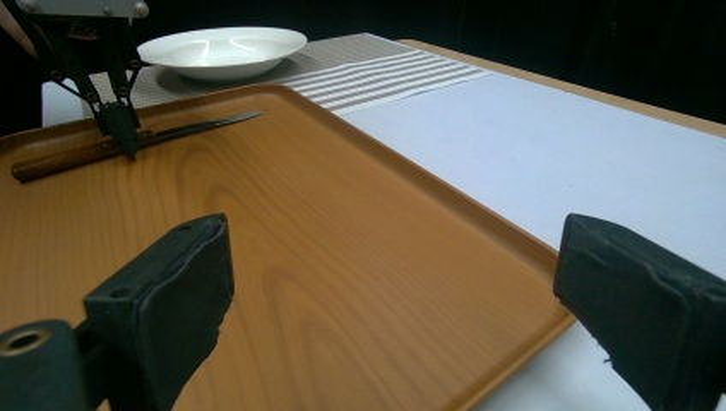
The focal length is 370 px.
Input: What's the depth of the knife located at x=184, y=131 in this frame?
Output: The knife located at x=184, y=131 lies at roughly 0.333 metres from the camera.
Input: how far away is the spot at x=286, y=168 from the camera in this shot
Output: Measured from the camera, the spot at x=286, y=168 is 0.287 metres away.
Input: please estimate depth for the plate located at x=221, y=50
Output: The distance between the lens and the plate located at x=221, y=50 is 0.539 metres.
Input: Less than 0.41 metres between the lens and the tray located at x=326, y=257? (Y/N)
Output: Y
